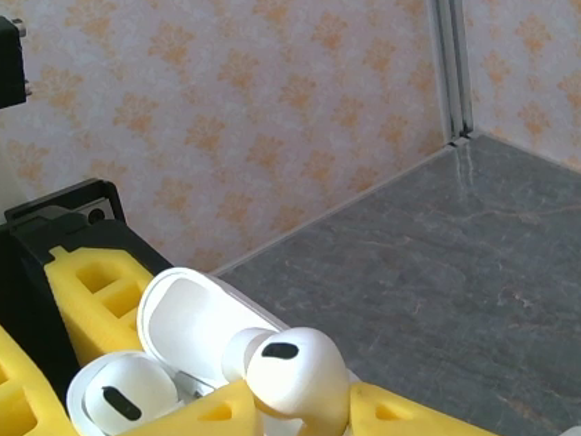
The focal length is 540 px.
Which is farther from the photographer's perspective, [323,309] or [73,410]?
[323,309]

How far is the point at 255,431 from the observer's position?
0.245 ft

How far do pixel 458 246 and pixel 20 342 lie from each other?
55.8 cm

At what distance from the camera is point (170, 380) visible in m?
0.107

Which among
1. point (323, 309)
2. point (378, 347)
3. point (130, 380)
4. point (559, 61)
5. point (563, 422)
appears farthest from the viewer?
point (559, 61)

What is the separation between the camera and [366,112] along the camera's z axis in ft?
2.719

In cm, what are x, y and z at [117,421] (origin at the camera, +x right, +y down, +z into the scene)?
(-3.2, 3.8, 10.1)

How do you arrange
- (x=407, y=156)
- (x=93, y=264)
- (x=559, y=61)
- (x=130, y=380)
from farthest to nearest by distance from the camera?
1. (x=407, y=156)
2. (x=559, y=61)
3. (x=93, y=264)
4. (x=130, y=380)

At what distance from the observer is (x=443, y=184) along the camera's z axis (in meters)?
0.755

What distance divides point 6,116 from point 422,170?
0.554m

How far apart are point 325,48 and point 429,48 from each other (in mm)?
188

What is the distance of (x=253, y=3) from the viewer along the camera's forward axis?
684 millimetres

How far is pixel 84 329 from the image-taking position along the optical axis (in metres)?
0.132

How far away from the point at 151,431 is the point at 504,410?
0.454 m

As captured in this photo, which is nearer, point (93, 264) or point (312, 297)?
point (93, 264)

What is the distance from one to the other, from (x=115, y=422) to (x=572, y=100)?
73.2 centimetres

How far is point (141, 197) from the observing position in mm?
727

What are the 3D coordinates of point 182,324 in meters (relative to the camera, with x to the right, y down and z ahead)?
(-0.023, 0.022, 0.114)

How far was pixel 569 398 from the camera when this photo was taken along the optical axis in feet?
1.474

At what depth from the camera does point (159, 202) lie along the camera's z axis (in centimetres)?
74.1

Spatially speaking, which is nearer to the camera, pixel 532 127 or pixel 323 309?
pixel 323 309

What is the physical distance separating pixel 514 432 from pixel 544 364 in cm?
7.6

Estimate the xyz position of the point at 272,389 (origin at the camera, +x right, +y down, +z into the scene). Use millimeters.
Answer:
(-3, 26, 83)
